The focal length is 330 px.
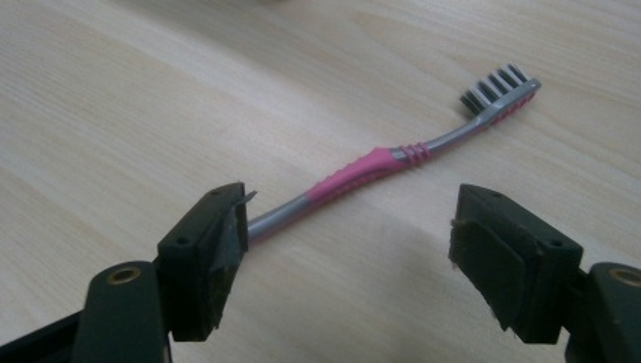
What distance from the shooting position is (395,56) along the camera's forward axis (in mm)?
156

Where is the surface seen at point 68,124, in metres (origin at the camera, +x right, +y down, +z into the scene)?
(-0.123, -0.028, 0.160)

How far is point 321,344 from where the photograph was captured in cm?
12.3

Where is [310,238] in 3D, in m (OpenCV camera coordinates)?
(-0.004, 0.023, 0.135)

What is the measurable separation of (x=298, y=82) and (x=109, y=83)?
0.096 m

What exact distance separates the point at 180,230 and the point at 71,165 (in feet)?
0.400

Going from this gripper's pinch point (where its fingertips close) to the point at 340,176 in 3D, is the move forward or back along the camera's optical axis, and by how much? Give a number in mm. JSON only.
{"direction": "forward", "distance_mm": 21}

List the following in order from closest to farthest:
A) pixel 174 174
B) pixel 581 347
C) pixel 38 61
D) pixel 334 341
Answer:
pixel 581 347 < pixel 334 341 < pixel 174 174 < pixel 38 61

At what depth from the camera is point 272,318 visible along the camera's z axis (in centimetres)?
12.7

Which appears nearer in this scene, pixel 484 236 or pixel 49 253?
pixel 484 236

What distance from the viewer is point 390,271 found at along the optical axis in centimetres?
12.9

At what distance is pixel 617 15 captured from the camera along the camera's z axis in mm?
152

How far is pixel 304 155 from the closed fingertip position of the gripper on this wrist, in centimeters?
4.1

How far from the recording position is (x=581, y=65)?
14.7cm

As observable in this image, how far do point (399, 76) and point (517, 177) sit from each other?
67 mm

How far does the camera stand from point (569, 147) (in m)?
0.137

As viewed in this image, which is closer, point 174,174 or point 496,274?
point 496,274

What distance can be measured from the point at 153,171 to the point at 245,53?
0.236 feet

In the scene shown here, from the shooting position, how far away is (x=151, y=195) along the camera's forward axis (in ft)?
0.478

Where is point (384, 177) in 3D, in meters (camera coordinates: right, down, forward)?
(0.027, -0.001, 0.140)

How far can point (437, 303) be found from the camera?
0.124 metres

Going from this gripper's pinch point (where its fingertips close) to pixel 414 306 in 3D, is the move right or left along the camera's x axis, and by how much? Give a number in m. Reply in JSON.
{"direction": "right", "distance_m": 0.027}

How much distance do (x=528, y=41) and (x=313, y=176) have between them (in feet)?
0.389

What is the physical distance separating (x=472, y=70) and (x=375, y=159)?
65 mm

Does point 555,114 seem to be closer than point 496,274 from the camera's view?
No

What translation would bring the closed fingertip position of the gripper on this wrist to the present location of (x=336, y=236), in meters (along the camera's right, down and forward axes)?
(-0.002, 0.016, 0.022)

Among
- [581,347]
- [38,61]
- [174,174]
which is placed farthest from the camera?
[38,61]
